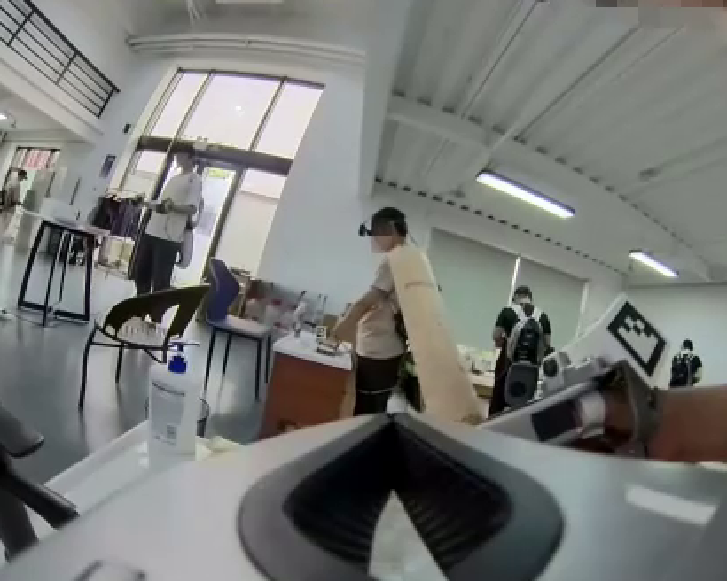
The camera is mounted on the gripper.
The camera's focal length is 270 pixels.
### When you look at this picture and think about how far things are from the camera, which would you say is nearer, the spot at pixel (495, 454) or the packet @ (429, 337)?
spot at pixel (495, 454)

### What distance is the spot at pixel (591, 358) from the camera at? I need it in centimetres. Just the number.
16.5

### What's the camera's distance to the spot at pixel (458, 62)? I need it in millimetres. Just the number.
1520

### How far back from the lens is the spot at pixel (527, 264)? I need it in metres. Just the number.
4.293

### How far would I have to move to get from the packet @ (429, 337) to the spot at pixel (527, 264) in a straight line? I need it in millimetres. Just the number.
5027

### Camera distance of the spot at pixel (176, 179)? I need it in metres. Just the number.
2.277

